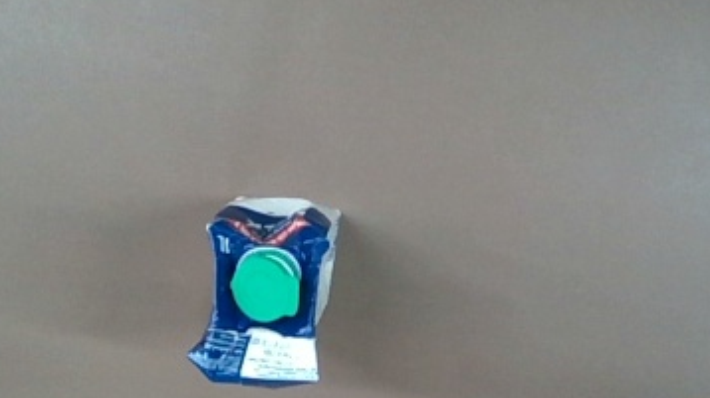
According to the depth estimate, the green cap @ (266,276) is 13.9 in from the camera.
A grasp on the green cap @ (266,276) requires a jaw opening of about 1.3 in.
